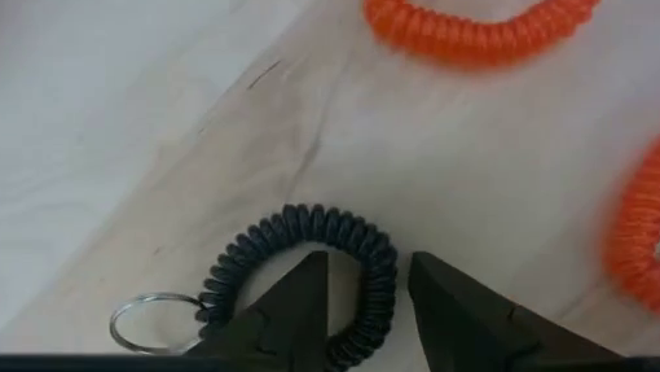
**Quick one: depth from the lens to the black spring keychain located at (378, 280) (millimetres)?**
97 millimetres

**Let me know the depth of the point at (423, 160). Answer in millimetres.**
99 millimetres

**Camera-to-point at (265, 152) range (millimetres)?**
103 millimetres

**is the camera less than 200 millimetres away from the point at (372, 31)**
yes

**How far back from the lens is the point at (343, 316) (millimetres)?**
103 millimetres

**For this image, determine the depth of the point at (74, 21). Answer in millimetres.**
108 millimetres

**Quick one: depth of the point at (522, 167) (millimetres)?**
96 millimetres

